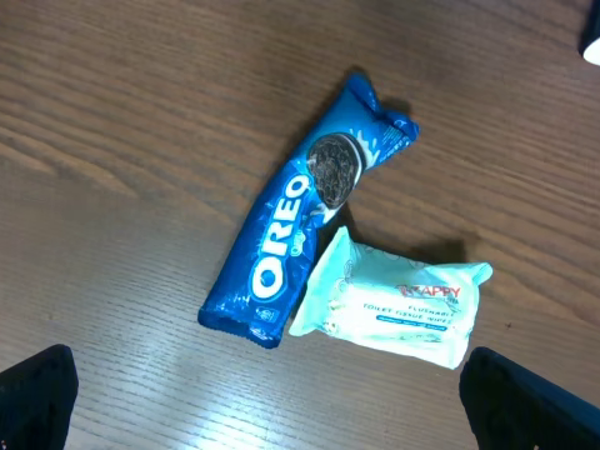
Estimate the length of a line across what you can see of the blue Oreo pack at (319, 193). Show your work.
Real size ≈ 18.7 cm
Edges: (227, 332), (379, 104)
Size in the image = √((379 − 227)² + (332 − 104)²) = 274 px
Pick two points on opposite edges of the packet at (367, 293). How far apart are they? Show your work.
Real size ≈ 11.1 cm
Edges: (309, 279), (474, 320)
Size in the image = √((474 − 309)² + (320 − 279)²) = 170 px
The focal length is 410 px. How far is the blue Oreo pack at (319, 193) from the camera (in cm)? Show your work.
Distance from the camera = focal length × real size ÷ size in the image = 410 × 18.7 ÷ 274 = 28.0 cm
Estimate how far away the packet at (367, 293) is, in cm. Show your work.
Distance from the camera = focal length × real size ÷ size in the image = 410 × 11.1 ÷ 170 = 26.8 cm
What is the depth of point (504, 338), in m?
0.302
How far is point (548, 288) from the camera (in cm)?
30.0
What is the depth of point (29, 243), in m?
0.292
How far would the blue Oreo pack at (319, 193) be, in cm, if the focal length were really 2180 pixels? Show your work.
Distance from the camera = focal length × real size ÷ size in the image = 2180 × 18.7 ÷ 274 = 148.8 cm
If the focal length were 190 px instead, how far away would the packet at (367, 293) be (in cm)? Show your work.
Distance from the camera = focal length × real size ÷ size in the image = 190 × 11.1 ÷ 170 = 12.4 cm
